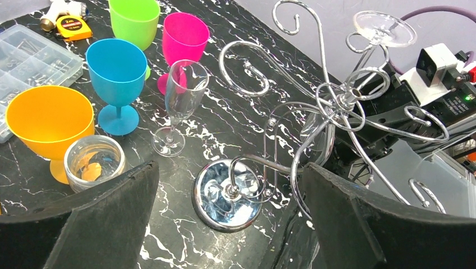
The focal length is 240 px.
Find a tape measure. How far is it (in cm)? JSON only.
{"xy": [73, 28], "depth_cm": 52.3}
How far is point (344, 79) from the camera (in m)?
0.81
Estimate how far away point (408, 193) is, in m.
0.69
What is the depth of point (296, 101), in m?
0.70
